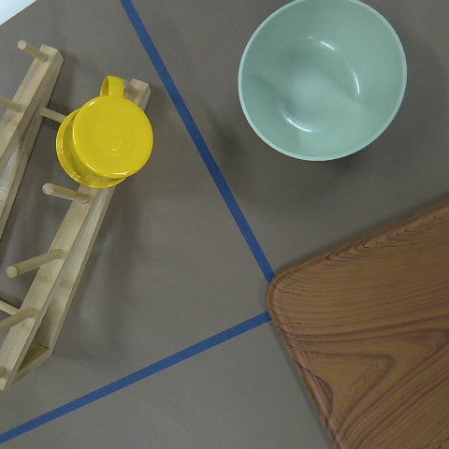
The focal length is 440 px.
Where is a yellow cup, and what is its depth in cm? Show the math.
Position in the image: (104, 140)
Opposite edges: (78, 109), (139, 170)
Size in the image = √((139 − 78)² + (170 − 109)²) = 86 px
Physical size ≈ 6.7 cm
Depth = focal length × physical size / size in the image = 440 × 6.7 / 86 = 34.3 cm
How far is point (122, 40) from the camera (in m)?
0.450
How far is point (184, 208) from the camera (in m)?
0.450
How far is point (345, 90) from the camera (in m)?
0.406
